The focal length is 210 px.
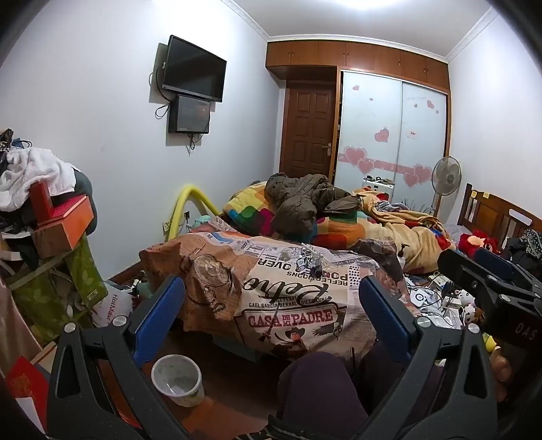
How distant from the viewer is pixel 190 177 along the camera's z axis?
1647 millimetres

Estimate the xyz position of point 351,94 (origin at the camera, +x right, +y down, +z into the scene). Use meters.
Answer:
(1.000, -1.536, 2.116)

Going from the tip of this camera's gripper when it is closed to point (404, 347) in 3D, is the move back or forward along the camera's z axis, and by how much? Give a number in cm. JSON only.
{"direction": "back", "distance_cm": 6.8}

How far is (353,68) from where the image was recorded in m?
1.971

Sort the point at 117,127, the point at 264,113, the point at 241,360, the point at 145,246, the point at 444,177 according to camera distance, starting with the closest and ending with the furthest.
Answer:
the point at 241,360
the point at 117,127
the point at 145,246
the point at 444,177
the point at 264,113

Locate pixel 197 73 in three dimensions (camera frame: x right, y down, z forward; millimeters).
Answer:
(-574, -1127, 1251)

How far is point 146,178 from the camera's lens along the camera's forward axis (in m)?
1.218

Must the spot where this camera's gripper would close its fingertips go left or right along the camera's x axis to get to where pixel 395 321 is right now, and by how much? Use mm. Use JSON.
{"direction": "right", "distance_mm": 56}

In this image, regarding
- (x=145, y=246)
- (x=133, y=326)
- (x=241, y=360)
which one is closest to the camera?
(x=133, y=326)

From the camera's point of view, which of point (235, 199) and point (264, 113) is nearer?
point (235, 199)

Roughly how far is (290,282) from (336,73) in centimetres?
260.7

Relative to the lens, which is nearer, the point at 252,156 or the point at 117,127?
the point at 117,127

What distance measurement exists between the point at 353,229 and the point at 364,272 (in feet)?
0.963

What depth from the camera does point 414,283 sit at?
0.766 metres

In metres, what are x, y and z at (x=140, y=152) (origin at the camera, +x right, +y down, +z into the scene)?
(-0.856, -0.430, 1.117)

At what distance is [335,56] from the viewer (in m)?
1.985

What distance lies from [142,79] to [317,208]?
4.495 ft

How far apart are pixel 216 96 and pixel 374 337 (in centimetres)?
193.5

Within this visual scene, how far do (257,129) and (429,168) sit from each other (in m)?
2.319

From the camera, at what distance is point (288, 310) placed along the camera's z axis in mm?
587

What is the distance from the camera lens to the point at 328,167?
3.092 meters

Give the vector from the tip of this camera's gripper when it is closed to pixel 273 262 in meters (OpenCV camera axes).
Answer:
(0.009, 0.126, 0.627)

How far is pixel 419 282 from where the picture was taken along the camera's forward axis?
0.767 m

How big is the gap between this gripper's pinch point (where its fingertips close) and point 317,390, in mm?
322

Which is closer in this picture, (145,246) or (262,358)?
(262,358)

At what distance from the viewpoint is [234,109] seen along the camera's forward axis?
1.996 m

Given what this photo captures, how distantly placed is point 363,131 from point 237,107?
4.977 ft
